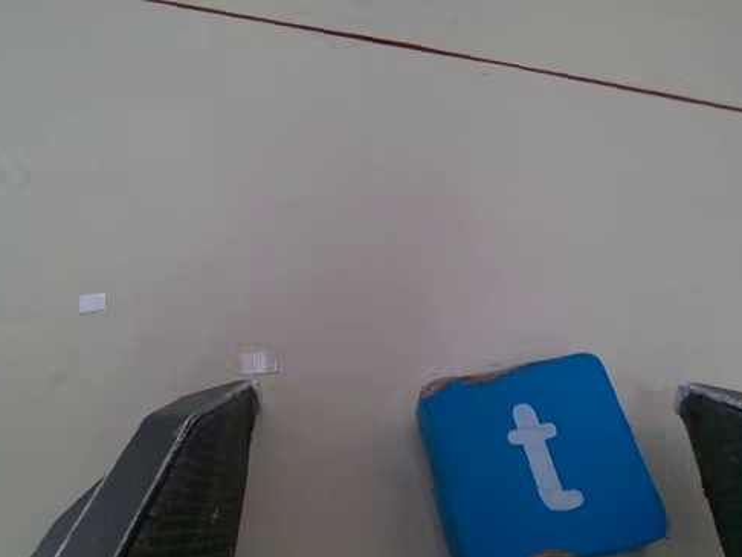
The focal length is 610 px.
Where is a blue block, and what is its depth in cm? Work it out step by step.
Position in the image: (544, 484)
Endpoints: (436, 487), (634, 441)
Span in pixels = √((634 - 436)² + (487 - 441)²) = 203 px
True span ≈ 3.3 cm
Depth = focal length × true span / span in pixels = 610 × 3.3 / 203 = 9.9 cm
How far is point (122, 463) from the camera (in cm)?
6.8
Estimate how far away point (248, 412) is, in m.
0.096
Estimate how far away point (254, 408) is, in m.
0.102
